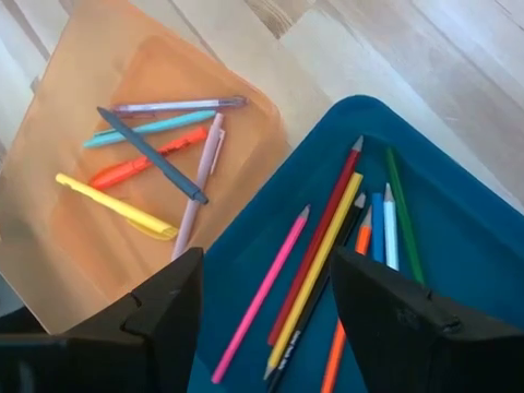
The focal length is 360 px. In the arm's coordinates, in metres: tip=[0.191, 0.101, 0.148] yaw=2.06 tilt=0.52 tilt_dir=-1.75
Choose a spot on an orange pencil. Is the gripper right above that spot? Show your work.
Orange pencil: pixel (365, 229)
Where the gripper would land: (337, 215)
Error right in the picture ≈ 0.018 m
Error up in the picture ≈ -0.009 m
Picture right, in the arm's axes = (cos(yaw), sin(yaw)) = (cos(2.06), sin(2.06)) = (-0.470, 0.883)
Picture up, in the arm's axes = (-sin(yaw), cos(yaw)) = (-0.883, -0.470)
Move = error right × picture right + error up × picture up = 0.018 × (-0.470, 0.883) + (-0.009) × (-0.883, -0.470) = (-0.001, 0.020) m
Goal = tip + move = (0.191, 0.101) + (-0.001, 0.020) = (0.190, 0.121) m
Distance to move = √((-0.001)² + 0.020²) = 0.02002 m
Lined up (within 0.02 m)? 0.02002 ≥ 0.02, so no
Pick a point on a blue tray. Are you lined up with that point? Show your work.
Blue tray: pixel (498, 265)
Where the gripper would land: (337, 215)
Error right in the picture ≈ 0.097 m
Error up in the picture ≈ -0.028 m
Picture right, in the arm's axes = (cos(yaw), sin(yaw)) = (cos(2.06), sin(2.06)) = (-0.470, 0.883)
Picture up, in the arm's axes = (-sin(yaw), cos(yaw)) = (-0.883, -0.470)
Move = error right × picture right + error up × picture up = 0.097 × (-0.470, 0.883) + (-0.028) × (-0.883, -0.470) = (-0.021, 0.099) m
Goal = tip + move = (0.191, 0.101) + (-0.021, 0.099) = (0.170, 0.200) m
Distance to move = √((-0.021)² + 0.099²) = 0.101 m
Lined up (within 0.02 m)? 0.101 ≥ 0.02, so no
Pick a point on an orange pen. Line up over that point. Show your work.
Orange pen: pixel (115, 174)
Where the gripper would land: (337, 215)
Error right in the picture ≈ -0.203 m
Error up in the picture ≈ 0.031 m
Picture right, in the arm's axes = (cos(yaw), sin(yaw)) = (cos(2.06), sin(2.06)) = (-0.470, 0.883)
Picture up, in the arm's axes = (-sin(yaw), cos(yaw)) = (-0.883, -0.470)
Move = error right × picture right + error up × picture up = -0.203 × (-0.470, 0.883) + 0.031 × (-0.883, -0.470) = (0.068, -0.194) m
Goal = tip + move = (0.191, 0.101) + (0.068, -0.194) = (0.259, -0.093) m
Distance to move = √(0.068² + (-0.194)²) = 0.206 m
Lined up before moving (within 0.02 m)? 0.206 ≥ 0.02, so no
